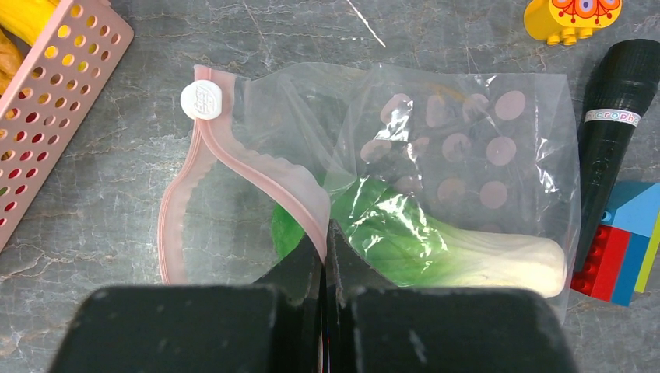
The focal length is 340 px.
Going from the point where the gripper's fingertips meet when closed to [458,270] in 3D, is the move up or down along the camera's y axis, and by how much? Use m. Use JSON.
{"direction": "down", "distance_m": 0.051}

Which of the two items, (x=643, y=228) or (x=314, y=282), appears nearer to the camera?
(x=314, y=282)

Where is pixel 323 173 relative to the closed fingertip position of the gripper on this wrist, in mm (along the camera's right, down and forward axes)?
(-3, -29, 140)

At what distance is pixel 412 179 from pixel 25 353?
0.36 m

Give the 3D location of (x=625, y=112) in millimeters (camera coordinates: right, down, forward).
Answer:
(245, -62, 275)

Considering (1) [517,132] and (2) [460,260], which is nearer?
(2) [460,260]

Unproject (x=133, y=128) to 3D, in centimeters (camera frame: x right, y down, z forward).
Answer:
(-16.1, -4.9, 27.6)

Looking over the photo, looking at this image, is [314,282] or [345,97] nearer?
[314,282]

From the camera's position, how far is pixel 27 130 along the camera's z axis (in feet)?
0.71

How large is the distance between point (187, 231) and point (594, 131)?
0.36m

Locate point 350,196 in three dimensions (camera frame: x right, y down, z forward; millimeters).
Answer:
(19, 8, 281)

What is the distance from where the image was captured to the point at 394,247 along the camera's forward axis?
10.86 inches

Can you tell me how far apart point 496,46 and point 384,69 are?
0.347 ft

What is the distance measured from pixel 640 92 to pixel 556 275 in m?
0.17

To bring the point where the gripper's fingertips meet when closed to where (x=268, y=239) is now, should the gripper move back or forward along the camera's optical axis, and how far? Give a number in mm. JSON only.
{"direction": "forward", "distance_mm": 142}

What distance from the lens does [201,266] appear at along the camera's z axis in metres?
0.29

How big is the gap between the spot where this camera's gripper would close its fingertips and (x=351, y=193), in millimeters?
135

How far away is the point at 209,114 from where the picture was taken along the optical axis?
0.440 feet

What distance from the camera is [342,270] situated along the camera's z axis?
0.09 metres

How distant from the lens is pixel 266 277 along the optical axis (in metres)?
0.08

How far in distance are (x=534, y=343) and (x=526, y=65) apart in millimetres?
342

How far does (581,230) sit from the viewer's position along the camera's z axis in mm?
287

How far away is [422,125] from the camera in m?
0.30

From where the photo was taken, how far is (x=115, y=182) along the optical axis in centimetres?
27.8

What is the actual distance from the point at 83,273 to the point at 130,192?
0.08 metres
